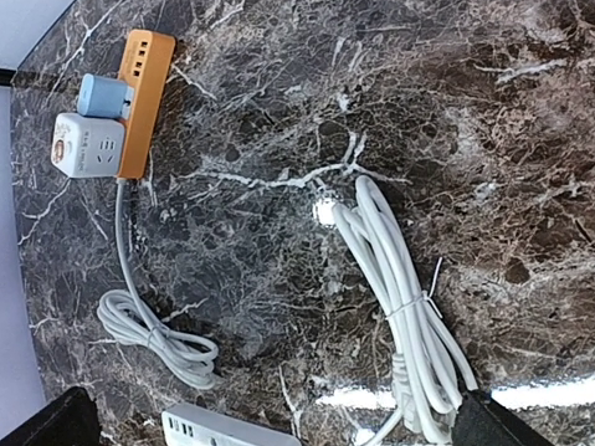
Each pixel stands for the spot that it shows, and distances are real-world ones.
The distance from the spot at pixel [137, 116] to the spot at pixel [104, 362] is 13 inches.
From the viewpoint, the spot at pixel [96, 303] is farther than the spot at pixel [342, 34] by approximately 9 inches.
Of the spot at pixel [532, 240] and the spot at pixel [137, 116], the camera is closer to the spot at pixel [532, 240].
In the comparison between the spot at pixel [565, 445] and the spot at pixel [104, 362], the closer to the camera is the spot at pixel [565, 445].
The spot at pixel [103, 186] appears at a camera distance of 19 inches.
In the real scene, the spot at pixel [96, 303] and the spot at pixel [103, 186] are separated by 6 inches, point to point.
